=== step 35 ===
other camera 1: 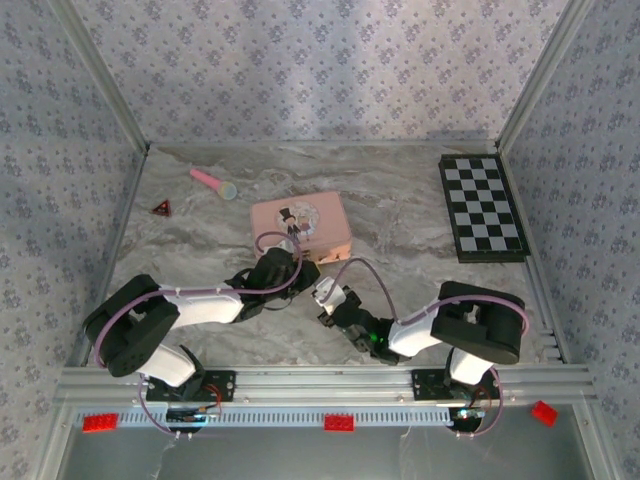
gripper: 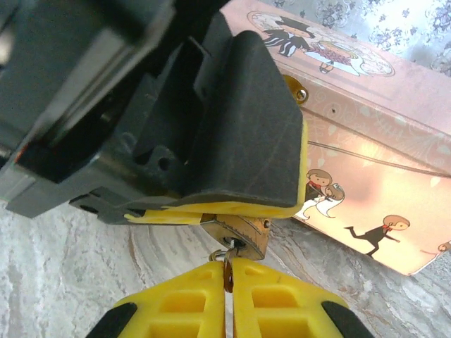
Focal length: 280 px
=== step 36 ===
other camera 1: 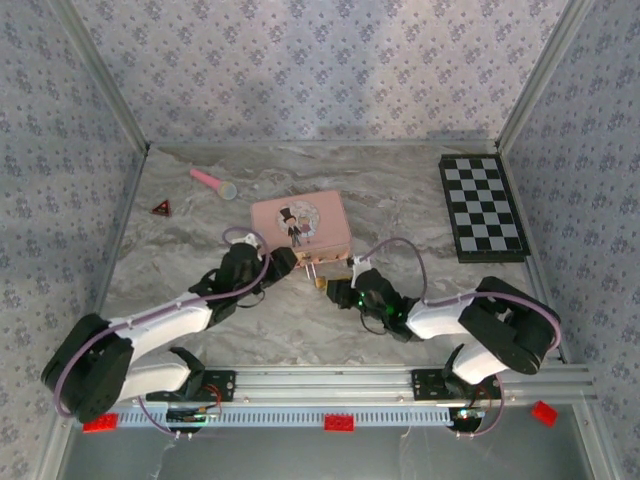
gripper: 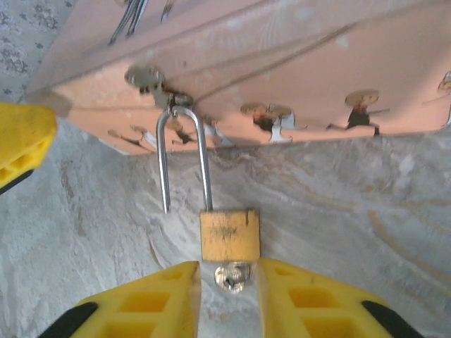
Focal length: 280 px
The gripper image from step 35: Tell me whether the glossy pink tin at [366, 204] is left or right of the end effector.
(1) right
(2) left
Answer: 1
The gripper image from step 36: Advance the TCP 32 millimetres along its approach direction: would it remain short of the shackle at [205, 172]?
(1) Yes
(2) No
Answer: 1
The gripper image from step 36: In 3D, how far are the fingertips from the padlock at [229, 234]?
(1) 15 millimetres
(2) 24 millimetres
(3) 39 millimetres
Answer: 3
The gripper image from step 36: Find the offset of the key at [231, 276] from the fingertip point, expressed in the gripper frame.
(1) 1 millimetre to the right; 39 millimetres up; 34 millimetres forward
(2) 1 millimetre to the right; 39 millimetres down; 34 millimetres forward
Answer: 2
